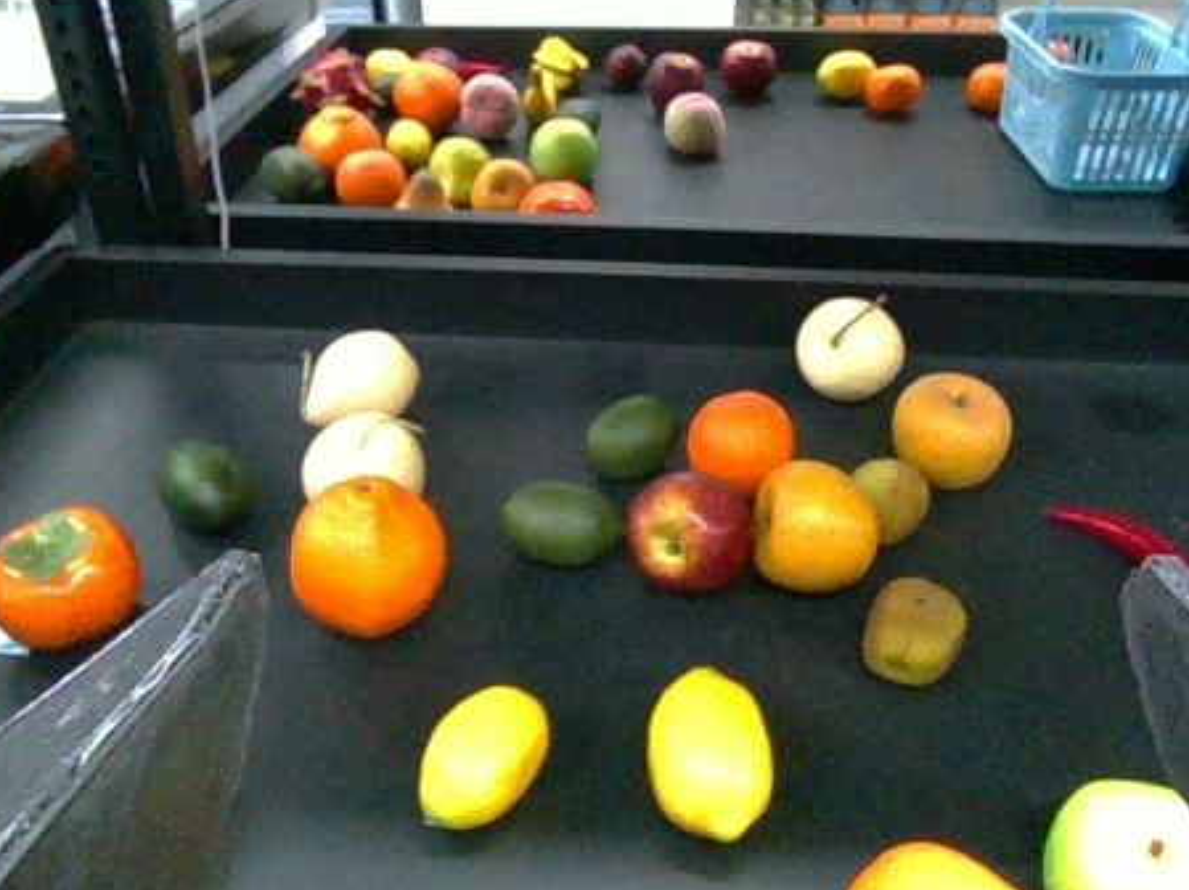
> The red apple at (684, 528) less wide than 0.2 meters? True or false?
true
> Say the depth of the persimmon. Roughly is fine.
0.63 meters
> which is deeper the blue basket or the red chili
the blue basket
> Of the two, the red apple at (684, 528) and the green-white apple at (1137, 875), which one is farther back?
the red apple
